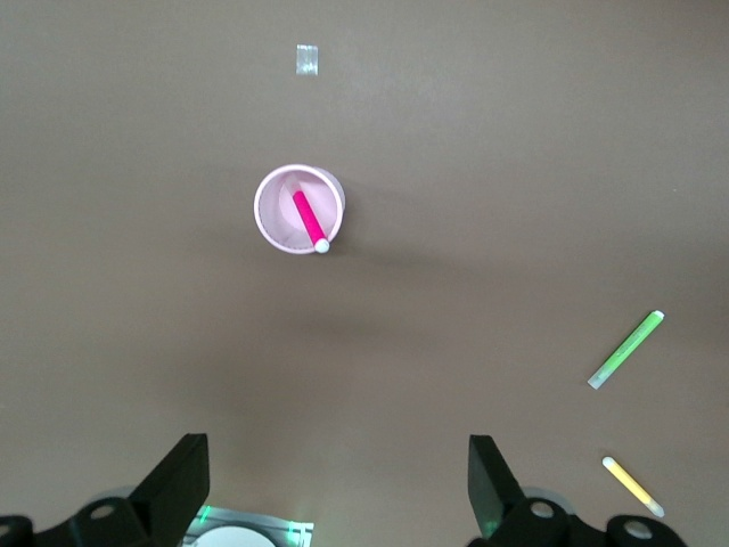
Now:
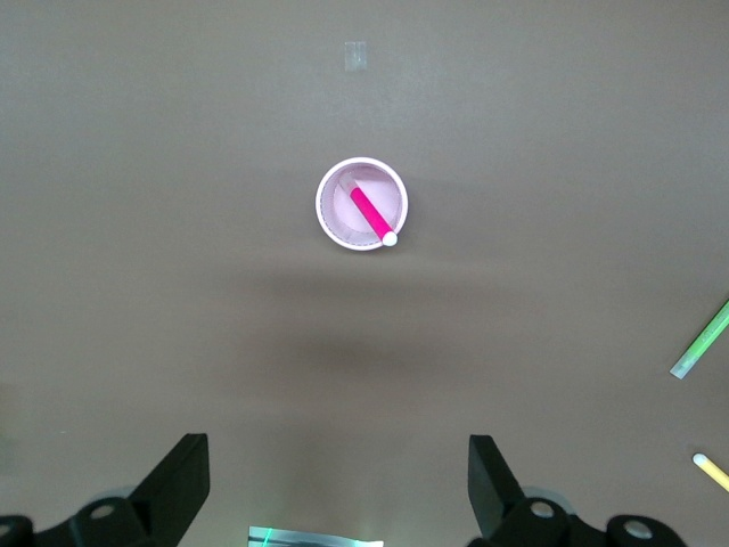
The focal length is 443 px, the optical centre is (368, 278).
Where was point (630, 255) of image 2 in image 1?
[558, 272]
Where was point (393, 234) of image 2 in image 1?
[326, 241]
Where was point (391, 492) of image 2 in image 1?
[323, 478]
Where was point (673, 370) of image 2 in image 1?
[590, 381]
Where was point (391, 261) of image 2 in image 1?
[332, 262]
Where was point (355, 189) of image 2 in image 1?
[298, 192]
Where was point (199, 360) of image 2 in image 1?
[143, 344]
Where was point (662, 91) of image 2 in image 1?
[597, 120]
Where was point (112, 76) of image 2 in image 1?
[60, 58]
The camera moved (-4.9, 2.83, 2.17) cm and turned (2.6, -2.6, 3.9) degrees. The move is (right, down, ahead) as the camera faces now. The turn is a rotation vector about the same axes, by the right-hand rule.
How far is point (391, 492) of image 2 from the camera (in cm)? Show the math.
Match in image 1: (323, 478)
Lens distortion: small
With the camera's turn undone = (323, 478) rotated by (-2.6, 2.6, -3.9) degrees = (357, 504)
Shift in x = 357 - 391 = -34 px
Pixels from centre = 357 - 368 = -11 px
Depth = (focal length * move right - pixels from centre * move ahead) / shift = (443 * (-4.9) - (-11) * 2.17) / (-34) = (-2170.7 - (-23.87)) / (-34) = -2146.83 / (-34) = 63.1 cm
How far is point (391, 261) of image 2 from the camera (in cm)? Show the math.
Match in image 1: (332, 262)
Lens distortion: small
With the camera's turn undone = (332, 262) rotated by (-2.6, 2.6, -3.9) degrees = (352, 284)
Shift in x = 352 - 391 = -39 px
Pixels from centre = 352 - 368 = -16 px
Depth = (focal length * move right - pixels from centre * move ahead) / shift = (443 * (-4.9) - (-16) * 2.17) / (-39) = (-2170.7 - (-34.72)) / (-39) = -2135.98 / (-39) = 54.8 cm
